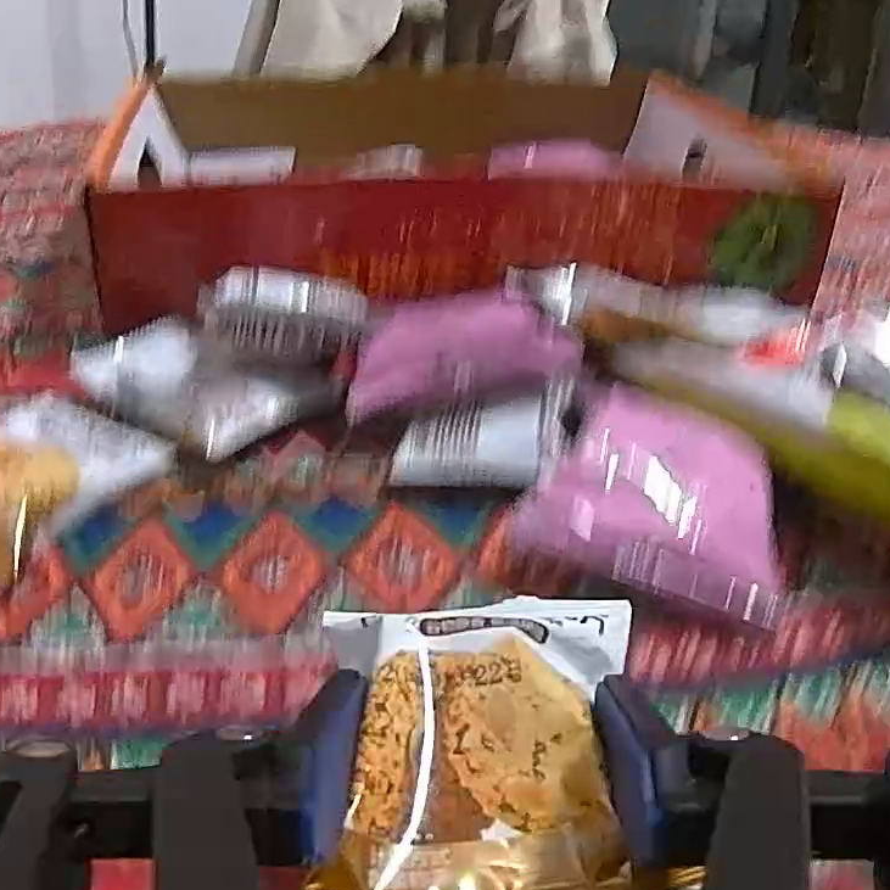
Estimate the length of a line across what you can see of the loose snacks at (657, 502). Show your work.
Actual span ≈ 6.6 cm
Edges: (554, 464), (776, 547)
Span in the image = sqrt((776 - 554)^2 + (547 - 464)^2) = 237 px
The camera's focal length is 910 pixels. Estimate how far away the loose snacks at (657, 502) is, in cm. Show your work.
Depth = focal length * actual span / span in the image = 910 * 6.6 / 237 = 25.3 cm
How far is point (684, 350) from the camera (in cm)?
29.8
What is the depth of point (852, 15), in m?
3.114
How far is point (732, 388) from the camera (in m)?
0.280
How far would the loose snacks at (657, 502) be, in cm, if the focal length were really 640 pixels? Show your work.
Depth = focal length * actual span / span in the image = 640 * 6.6 / 237 = 17.8 cm
